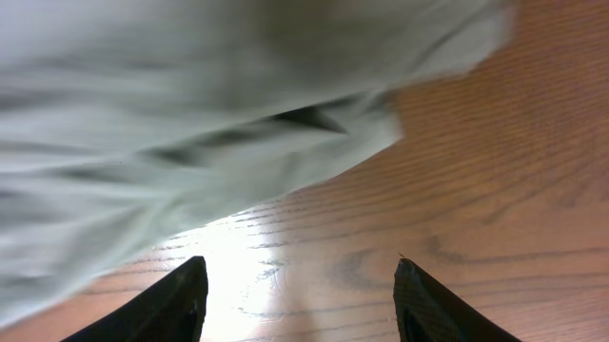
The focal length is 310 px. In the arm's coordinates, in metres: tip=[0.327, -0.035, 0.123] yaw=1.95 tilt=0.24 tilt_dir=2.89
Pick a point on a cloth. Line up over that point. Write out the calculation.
Cloth: at (188, 105)
Spot straight below the gripper: (276, 173)
Error right in the picture ≈ -0.057 m
Error up in the picture ≈ 0.049 m
Picture right, in the arm's axes = (cos(yaw), sin(yaw)) = (cos(1.95), sin(1.95)) = (-0.370, 0.929)
Picture up, in the arm's axes = (-sin(yaw), cos(yaw)) = (-0.929, -0.370)
Move = error right × picture right + error up × picture up = -0.057 × (-0.370, 0.929) + 0.049 × (-0.929, -0.370) = (-0.024, -0.071) m
New position = tip + move = (0.327, -0.035) + (-0.024, -0.071) = (0.303, -0.106) m
Length of the move = √((-0.024)² + (-0.071)²) = 0.075 m
Lined up before the move (within 0.02 m)? 0.075 ≥ 0.02, so no
